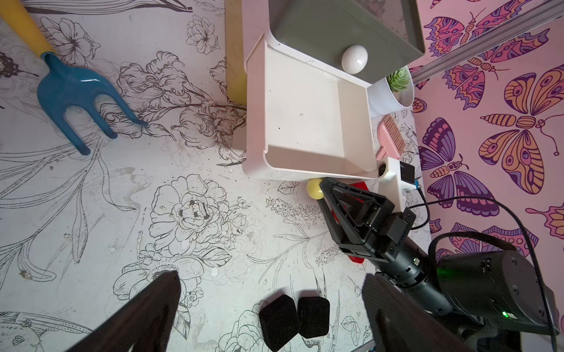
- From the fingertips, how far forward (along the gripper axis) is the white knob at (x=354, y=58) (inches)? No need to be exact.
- 8 in.
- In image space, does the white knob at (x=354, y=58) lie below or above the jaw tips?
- Above.
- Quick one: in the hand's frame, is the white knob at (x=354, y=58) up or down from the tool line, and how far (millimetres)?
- Up by 95 mm.
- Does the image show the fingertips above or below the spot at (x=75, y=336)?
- Above.
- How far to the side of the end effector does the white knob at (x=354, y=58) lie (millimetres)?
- Right by 94 mm.
